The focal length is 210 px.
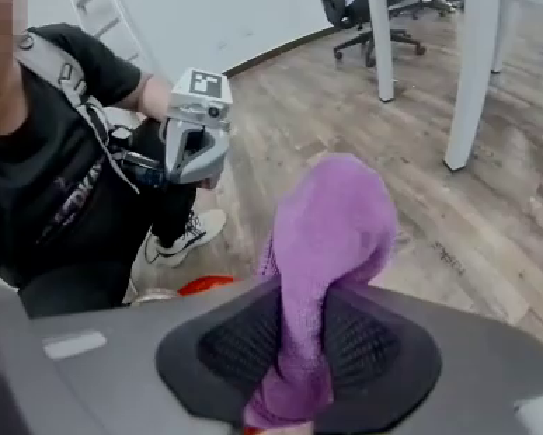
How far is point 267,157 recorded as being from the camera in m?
0.877

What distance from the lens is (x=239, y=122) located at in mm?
1178

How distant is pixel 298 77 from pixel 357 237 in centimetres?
153.0

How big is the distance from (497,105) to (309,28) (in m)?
2.000

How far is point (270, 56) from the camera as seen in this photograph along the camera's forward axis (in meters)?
1.797

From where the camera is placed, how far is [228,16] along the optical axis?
1.439 m

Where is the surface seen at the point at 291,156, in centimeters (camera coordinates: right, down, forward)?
(7.6, -24.3, 81.6)

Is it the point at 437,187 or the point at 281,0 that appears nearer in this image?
the point at 437,187

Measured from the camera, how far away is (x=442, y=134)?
1.819 feet

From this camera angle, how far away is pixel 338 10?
79.9 centimetres

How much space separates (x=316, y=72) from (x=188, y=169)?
4.602 ft

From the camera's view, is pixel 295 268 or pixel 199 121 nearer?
pixel 295 268

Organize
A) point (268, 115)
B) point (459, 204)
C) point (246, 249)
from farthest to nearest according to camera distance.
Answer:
point (268, 115) > point (246, 249) > point (459, 204)

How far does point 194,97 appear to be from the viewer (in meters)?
0.266

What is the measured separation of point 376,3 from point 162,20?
1976 mm

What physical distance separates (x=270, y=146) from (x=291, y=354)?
90.1 centimetres

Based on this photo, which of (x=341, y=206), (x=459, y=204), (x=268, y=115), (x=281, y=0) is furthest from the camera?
(x=281, y=0)

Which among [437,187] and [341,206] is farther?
[437,187]

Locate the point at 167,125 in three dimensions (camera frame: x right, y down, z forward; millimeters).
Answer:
(-148, -121, 266)

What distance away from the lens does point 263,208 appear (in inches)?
28.82

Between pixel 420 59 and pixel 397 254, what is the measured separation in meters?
1.253

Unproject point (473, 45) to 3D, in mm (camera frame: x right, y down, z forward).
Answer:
(396, -326, 211)

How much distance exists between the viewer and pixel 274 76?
1443mm
